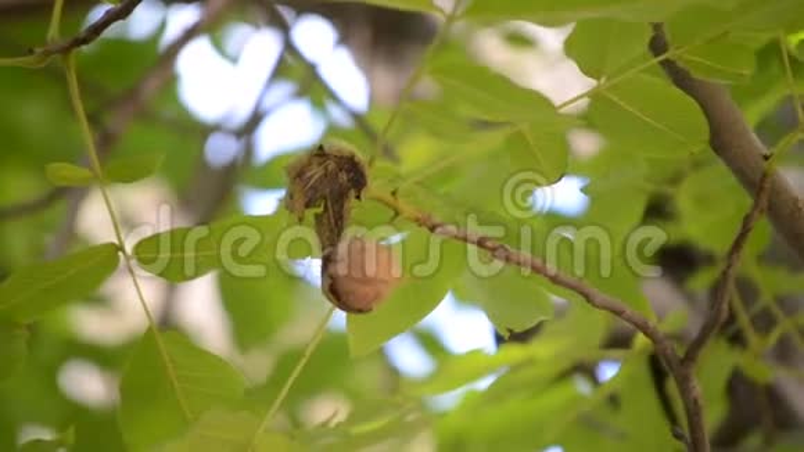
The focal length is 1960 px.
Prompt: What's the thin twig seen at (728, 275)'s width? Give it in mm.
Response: 6 millimeters

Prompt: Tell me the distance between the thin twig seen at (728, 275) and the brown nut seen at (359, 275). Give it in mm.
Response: 169 millimeters

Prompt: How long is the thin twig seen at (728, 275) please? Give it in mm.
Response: 97 millimeters

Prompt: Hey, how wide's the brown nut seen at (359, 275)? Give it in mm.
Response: 32 millimeters

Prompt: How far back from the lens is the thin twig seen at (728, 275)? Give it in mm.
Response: 879 millimeters

